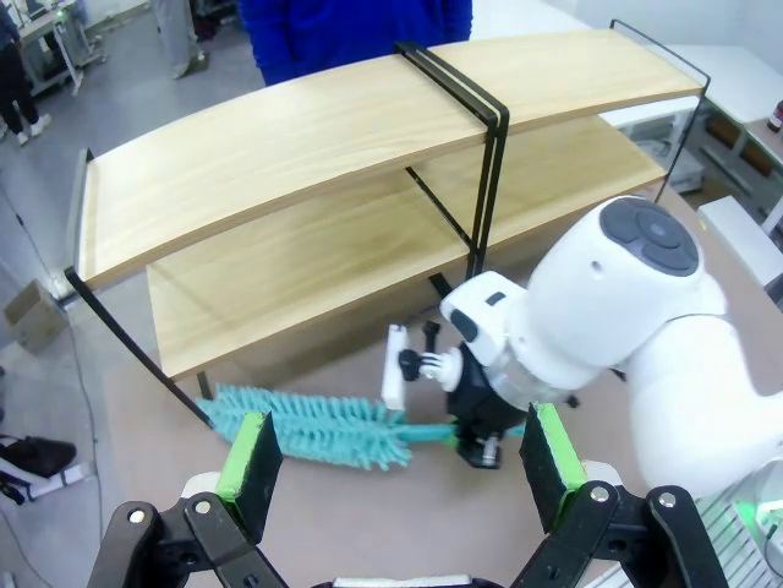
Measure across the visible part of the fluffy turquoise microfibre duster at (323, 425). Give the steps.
True span ≈ 7.7 cm
Edge pixels: (318, 459), (328, 397)
Apparent span = √((328 - 318)² + (459 - 397)²) = 63 px
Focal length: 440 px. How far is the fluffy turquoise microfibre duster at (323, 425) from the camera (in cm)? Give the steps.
Distance from the camera = focal length · true span / apparent span = 440 · 7.7 / 63 = 53.8 cm
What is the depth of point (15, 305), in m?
1.452
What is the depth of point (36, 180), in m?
2.183
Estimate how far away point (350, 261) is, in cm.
54.5
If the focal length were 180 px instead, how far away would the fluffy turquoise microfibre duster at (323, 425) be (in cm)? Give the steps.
Distance from the camera = focal length · true span / apparent span = 180 · 7.7 / 63 = 22.0 cm
